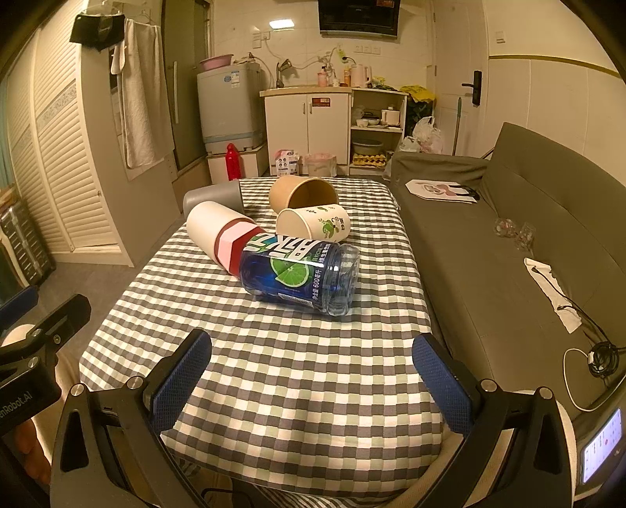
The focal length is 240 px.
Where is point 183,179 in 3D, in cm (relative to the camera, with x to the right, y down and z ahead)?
(-99.1, -63.4, 157.3)

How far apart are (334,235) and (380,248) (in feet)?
0.245

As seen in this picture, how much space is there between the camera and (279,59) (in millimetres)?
1646

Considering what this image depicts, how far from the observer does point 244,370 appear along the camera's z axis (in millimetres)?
191

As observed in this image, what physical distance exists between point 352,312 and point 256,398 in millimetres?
127

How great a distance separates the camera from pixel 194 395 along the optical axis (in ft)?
0.548

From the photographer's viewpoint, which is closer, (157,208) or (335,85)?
(157,208)

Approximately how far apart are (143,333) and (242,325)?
4.84 inches

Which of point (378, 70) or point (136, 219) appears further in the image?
point (378, 70)

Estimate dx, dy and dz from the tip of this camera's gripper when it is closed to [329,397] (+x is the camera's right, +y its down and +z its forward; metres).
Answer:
(0.012, 0.072, 0.043)

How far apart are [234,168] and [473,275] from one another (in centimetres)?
184.9

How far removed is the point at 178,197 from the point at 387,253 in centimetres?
170.8

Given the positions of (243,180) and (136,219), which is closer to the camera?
(243,180)

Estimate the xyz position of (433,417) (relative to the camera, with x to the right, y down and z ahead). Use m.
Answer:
(0.097, 0.124, 0.146)

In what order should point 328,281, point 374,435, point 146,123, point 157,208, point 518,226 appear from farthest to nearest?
point 157,208 > point 146,123 > point 518,226 > point 328,281 > point 374,435

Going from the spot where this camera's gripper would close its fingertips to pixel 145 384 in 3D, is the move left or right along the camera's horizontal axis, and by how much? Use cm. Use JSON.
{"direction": "left", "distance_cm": 5.9}

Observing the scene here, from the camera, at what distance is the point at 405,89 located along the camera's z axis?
5.226 feet

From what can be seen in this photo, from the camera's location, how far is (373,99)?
1.727 meters

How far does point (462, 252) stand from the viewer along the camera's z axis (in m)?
0.638

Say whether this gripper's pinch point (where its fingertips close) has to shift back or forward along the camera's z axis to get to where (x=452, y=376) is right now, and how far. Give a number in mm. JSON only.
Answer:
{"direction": "back", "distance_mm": 61}

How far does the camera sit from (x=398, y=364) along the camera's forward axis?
190mm

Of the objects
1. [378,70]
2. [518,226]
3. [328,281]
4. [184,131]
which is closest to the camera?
[328,281]

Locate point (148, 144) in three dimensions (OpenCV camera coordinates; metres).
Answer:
(-0.927, -0.668, 1.000)

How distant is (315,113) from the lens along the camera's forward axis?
168.3 centimetres

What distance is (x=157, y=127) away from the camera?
1.078 meters

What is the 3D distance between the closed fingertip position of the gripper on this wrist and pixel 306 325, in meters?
0.105

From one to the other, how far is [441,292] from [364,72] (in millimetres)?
1931
